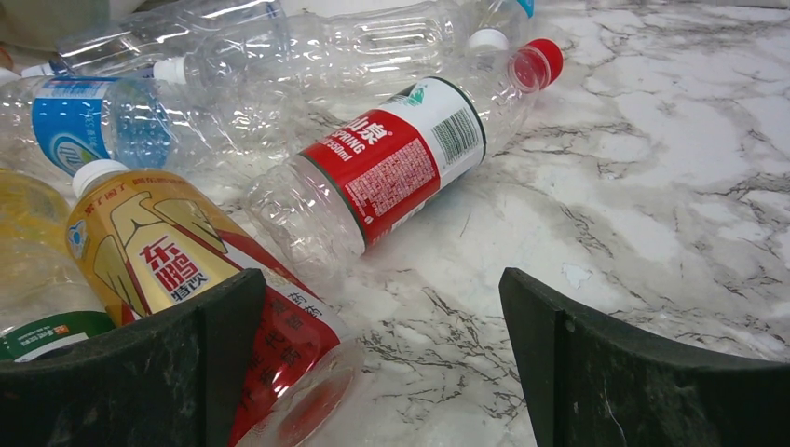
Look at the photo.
Does the left side of the frame lie nearer to the gold-and-red bottle located at 157,244 than the right side does?
A: no
B: yes
Answer: B
A graduated filter darkens the photo progressively toward its bottom edge. Which of the gold-and-red bottle located at 157,244 or the yellow bottle located at 53,316 gets darkened more?
A: the yellow bottle
B: the gold-and-red bottle
Answer: A
